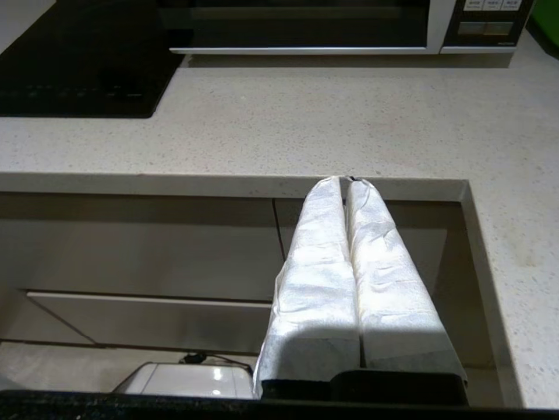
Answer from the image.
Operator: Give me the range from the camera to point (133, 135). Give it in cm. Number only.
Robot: 49.3
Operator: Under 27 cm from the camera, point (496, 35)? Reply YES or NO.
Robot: NO.
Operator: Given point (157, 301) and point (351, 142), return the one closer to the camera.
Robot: point (351, 142)
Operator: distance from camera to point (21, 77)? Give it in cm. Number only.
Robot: 61.4
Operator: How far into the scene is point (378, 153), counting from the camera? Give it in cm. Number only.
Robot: 42.0
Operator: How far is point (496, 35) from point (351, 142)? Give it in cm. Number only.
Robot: 25.0
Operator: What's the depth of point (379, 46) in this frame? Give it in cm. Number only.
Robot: 50.2
